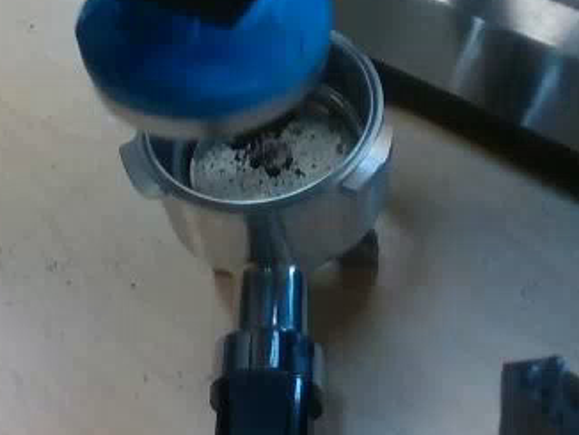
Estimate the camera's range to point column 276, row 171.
0.273m.
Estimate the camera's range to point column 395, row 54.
0.318m.
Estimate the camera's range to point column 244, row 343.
0.249m.
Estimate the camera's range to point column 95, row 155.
0.353m.
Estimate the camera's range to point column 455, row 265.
0.302m.
